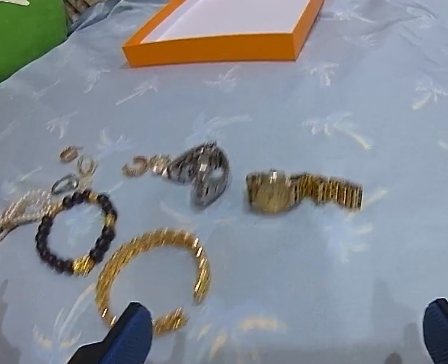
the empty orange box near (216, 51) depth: 14.3 inches
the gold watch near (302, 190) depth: 7.6 inches
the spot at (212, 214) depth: 8.0 inches
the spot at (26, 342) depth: 6.4 inches
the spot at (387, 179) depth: 7.6 inches
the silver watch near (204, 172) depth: 8.0 inches
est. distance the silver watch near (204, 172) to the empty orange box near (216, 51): 8.2 inches
